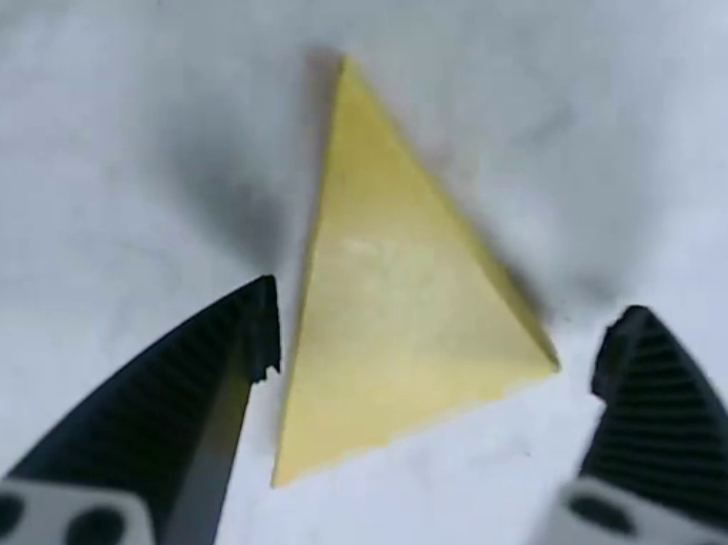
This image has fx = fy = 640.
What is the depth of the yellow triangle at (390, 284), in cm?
13.4
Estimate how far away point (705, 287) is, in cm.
12.8
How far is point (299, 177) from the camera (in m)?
0.128
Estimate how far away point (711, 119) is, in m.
0.113
